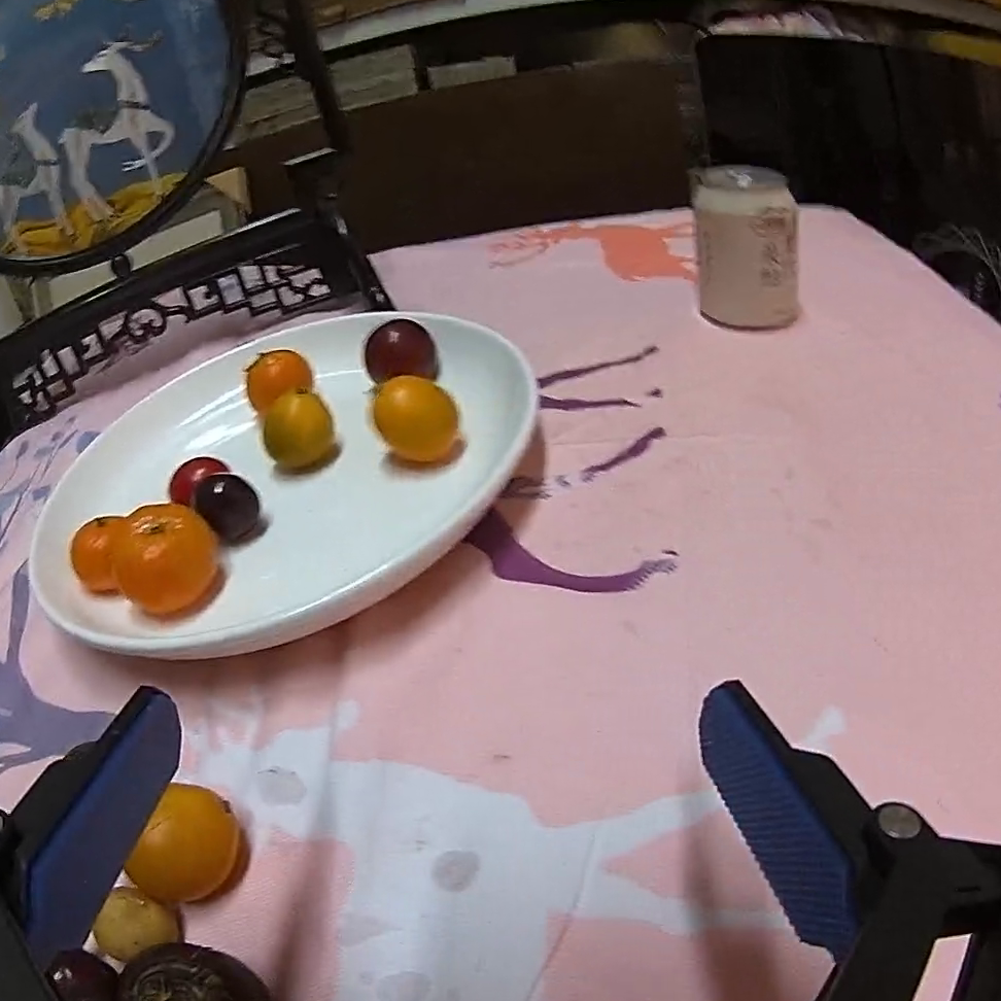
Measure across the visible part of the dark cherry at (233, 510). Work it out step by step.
Actual size ≈ 3.2 cm
Endpoints: (206, 479), (254, 533)
Size in the image = √((254 - 206)² + (533 - 479)²) = 72 px
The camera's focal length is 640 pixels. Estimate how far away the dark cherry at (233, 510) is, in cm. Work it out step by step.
Depth = focal length · actual size / size in the image = 640 · 3.2 / 72 = 28.4 cm
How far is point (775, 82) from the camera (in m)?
0.743
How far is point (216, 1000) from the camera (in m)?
0.115
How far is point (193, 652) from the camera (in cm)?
19.6
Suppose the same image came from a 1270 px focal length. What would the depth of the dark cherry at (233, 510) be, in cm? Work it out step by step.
Depth = focal length · actual size / size in the image = 1270 · 3.2 / 72 = 56.4 cm
